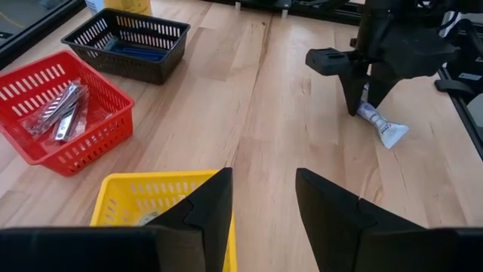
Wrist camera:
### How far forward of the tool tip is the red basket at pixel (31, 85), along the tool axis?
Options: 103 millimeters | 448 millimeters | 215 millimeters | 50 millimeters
215 millimeters

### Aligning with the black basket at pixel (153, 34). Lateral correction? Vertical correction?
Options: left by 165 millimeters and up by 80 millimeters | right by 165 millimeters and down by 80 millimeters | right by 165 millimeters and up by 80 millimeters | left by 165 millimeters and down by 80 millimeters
left by 165 millimeters and up by 80 millimeters

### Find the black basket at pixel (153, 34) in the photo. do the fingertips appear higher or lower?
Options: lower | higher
lower

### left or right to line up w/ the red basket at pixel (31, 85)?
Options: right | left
left

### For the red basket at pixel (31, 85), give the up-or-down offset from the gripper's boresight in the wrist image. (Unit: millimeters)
up by 13 millimeters

